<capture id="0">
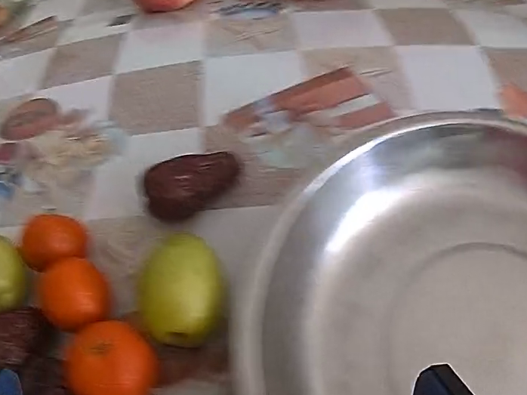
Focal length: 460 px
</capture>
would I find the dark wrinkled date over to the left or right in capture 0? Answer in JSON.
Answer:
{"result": "left"}
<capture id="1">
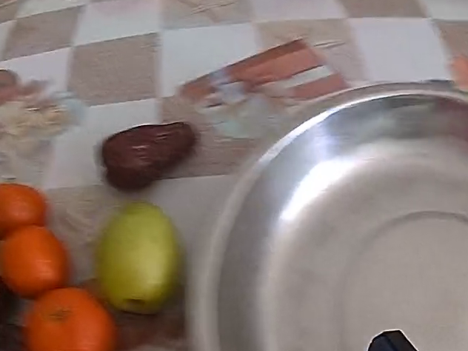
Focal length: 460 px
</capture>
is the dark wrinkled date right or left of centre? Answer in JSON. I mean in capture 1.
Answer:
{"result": "left"}
